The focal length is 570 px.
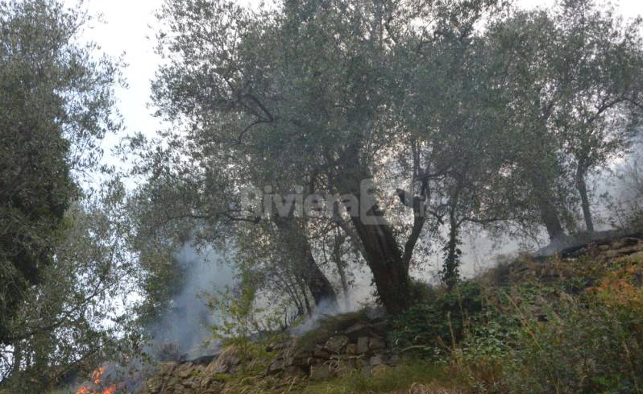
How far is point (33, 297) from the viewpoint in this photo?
29.4ft

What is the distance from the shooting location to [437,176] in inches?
429

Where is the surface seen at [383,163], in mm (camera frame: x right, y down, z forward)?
(1243, -672, 11286)

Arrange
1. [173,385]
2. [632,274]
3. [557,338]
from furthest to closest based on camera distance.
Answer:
[173,385] → [632,274] → [557,338]

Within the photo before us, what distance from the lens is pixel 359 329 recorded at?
10.1m

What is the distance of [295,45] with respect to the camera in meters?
9.96

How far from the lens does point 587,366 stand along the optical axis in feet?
18.9

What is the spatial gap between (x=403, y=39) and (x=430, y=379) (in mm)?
6167

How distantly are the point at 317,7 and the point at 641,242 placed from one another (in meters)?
7.62

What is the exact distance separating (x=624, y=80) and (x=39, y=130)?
13.3 metres

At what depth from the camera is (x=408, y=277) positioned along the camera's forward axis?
10.9m

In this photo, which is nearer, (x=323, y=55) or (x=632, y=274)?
(x=632, y=274)

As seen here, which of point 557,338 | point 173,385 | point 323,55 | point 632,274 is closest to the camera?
point 557,338

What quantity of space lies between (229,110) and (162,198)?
2061 millimetres

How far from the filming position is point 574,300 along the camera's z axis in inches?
264

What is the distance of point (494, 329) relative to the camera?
24.9 ft

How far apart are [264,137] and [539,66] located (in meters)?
7.75

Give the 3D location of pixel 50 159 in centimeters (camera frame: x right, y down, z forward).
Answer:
(-391, -54, 838)

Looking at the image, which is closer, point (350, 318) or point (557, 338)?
point (557, 338)

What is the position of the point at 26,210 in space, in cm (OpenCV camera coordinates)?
(-447, 21, 880)

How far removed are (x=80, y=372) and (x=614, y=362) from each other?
7970mm

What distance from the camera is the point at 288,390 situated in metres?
9.01
